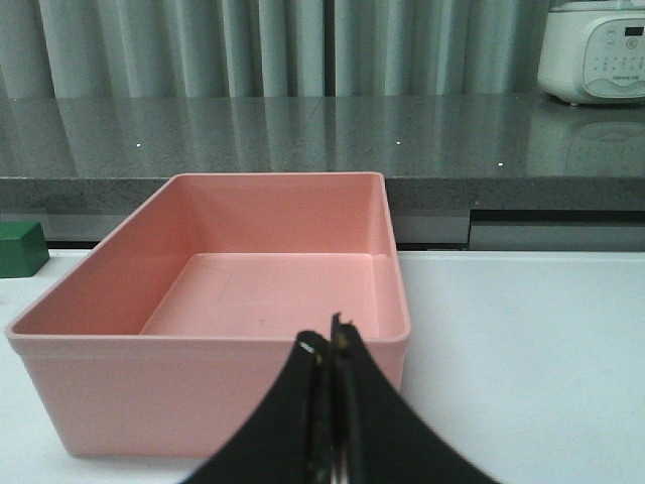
[request] Checking: how far is the surface at (45, 244) from the surface at (642, 27)? No need to be exact. Don't use digits.
[reply] nine hundred sixty-three millimetres
[request] Out of the surface at (214, 364) and the surface at (277, 39), which one is the farther away?
[reply] the surface at (277, 39)
[request] Estimate the distance between the camera and the surface at (45, 244). No need to be exact. Don't use digits.
[reply] six hundred one millimetres
[request] How far away from the viewer does the surface at (608, 195) sit? No need to be exact. Don't use digits.
[reply] five hundred fifty-three millimetres
[request] Find which of the surface at (199, 460) and the surface at (642, 27) lies farther from the camera.
[reply] the surface at (642, 27)
